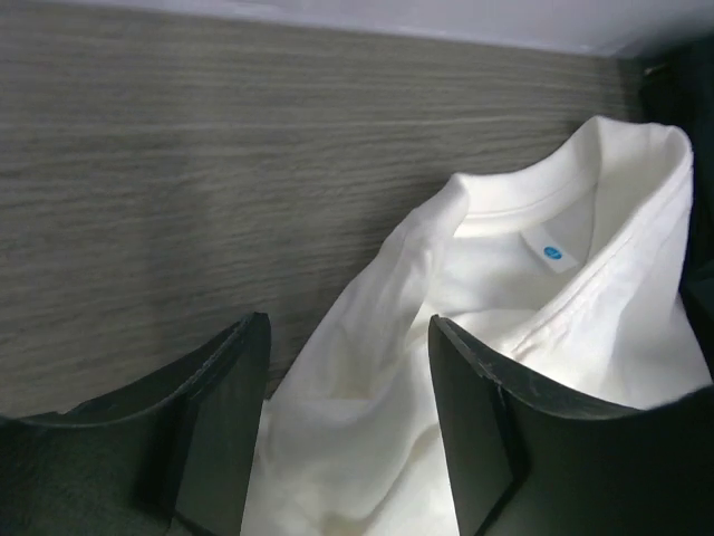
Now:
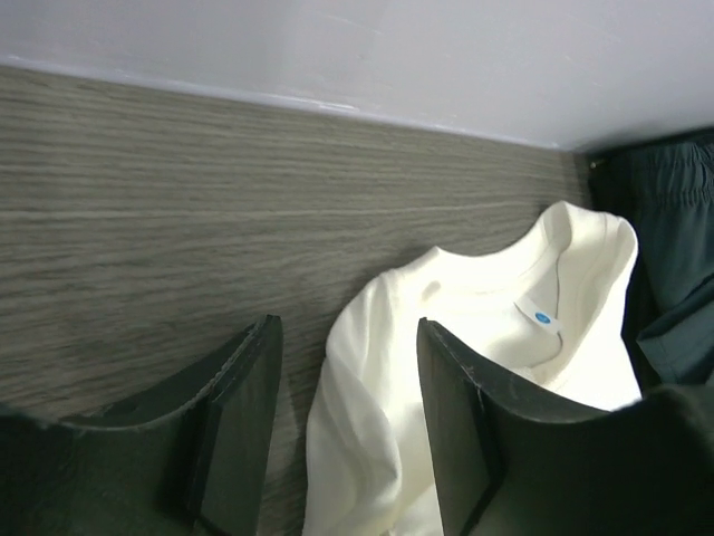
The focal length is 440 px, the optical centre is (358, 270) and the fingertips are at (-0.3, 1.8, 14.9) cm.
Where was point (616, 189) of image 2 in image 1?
[676, 97]
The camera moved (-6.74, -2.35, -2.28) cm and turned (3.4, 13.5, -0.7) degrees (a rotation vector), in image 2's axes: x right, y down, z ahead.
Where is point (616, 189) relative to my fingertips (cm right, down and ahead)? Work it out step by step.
Same point in image 1: (676, 97)
Lens distortion: small
Without the rotation = (676, 97) rotated by (-3.4, -13.5, 0.7) degrees = (536, 148)
Shift in x = 536 − 616 = -80 px
Pixels from centre = 536 − 358 = 178 px
Depth = (focal length × move right − pixels from centre × move ahead) / shift = (440 × (-6.74) − 178 × (-2.28)) / (-80) = (-2965.6 − (-405.84)) / (-80) = -2559.76 / (-80) = 32.0 cm
Right of the camera ≈ 19.0 cm
Down from the camera ≈ -6.0 cm
Offset = (right, down, depth) − fingertips = (19.0, -6.0, 32.0) − (-0.3, 1.8, 14.9) = (19.3, -7.8, 17.1) cm
Between the fingers? no
